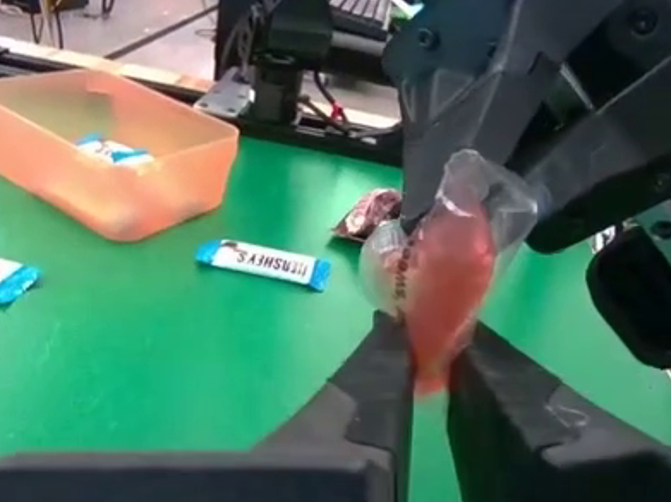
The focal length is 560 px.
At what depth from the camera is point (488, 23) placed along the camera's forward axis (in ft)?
0.42

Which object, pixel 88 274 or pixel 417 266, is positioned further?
pixel 88 274

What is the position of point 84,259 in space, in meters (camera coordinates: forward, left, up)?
(0.390, 0.169, -0.006)

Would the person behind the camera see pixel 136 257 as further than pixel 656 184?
Yes

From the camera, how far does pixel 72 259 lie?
1.271ft

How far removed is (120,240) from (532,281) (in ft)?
1.09

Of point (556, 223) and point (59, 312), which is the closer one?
point (556, 223)

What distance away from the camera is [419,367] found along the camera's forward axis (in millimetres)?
92

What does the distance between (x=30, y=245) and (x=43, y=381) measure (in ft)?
0.43

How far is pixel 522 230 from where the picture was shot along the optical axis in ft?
0.29

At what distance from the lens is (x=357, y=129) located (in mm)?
648

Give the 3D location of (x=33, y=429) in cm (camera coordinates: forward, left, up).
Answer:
(27.4, 14.2, -8.4)

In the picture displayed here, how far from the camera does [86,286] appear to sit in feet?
1.20

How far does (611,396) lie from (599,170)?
299 millimetres

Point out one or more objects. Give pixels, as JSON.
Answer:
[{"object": "clear-pinkish candy", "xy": [436, 274]}]

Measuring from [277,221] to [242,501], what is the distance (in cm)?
44.4

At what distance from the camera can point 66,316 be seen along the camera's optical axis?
340 millimetres

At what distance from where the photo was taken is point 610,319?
16.9 centimetres
